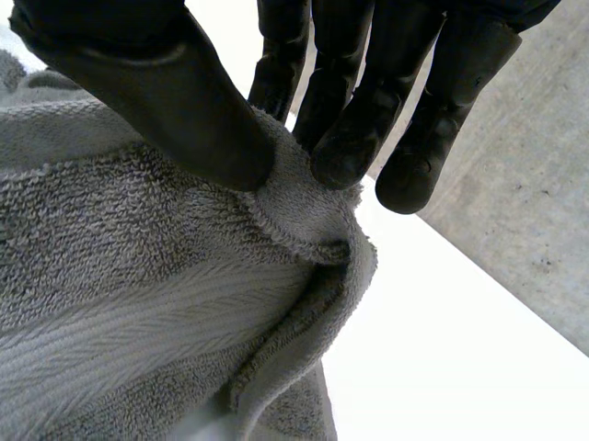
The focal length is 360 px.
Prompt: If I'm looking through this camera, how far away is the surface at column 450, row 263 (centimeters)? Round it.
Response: 61 cm.

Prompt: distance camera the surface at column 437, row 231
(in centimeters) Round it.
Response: 72 cm.

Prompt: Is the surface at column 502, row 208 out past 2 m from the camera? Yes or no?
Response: No.

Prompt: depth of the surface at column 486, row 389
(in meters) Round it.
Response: 0.38 m.

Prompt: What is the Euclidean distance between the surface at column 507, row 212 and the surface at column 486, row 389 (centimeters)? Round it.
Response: 36 cm.

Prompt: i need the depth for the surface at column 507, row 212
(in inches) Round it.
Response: 25 in.

